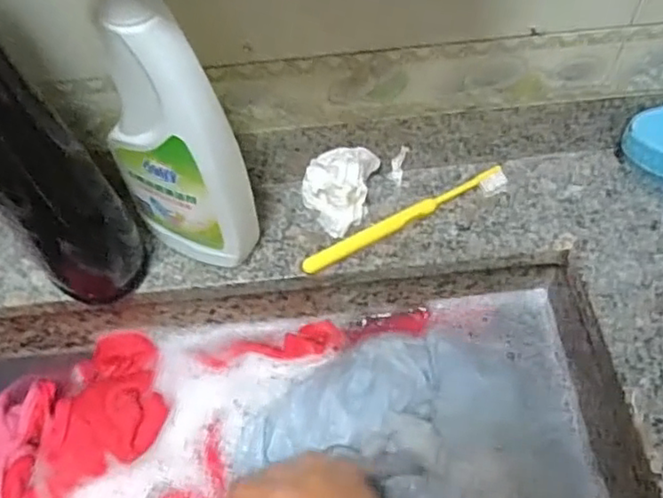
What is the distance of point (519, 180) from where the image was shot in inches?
20.25

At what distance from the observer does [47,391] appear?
20.36 inches

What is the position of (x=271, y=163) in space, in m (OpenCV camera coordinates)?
(-0.048, -0.068, 0.508)

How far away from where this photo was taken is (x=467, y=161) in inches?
20.51

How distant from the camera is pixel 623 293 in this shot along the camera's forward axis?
17.95 inches

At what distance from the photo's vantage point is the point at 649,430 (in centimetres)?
40.3

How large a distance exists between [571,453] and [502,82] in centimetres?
28.1

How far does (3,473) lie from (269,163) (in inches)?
12.32

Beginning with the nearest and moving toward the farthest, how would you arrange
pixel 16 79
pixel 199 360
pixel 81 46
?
pixel 16 79 → pixel 81 46 → pixel 199 360

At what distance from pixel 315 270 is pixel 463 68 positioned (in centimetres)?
17.7

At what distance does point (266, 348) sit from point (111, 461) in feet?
0.48

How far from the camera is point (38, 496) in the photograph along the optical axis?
1.565 feet

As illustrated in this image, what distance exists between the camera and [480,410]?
0.48 metres

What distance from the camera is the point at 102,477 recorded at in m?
0.48

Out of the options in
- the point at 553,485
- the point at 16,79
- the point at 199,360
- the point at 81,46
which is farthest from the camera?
the point at 199,360

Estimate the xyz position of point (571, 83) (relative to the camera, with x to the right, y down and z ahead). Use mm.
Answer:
(175, -120, 464)

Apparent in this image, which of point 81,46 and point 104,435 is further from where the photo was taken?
point 104,435

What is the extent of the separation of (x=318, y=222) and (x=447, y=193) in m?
0.10

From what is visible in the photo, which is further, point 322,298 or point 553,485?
point 322,298

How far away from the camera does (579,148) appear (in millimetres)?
524

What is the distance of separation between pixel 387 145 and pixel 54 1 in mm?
248

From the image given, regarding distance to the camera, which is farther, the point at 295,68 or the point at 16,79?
the point at 295,68

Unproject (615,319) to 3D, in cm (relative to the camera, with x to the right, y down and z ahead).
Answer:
(19.8, 4.9, 44.5)
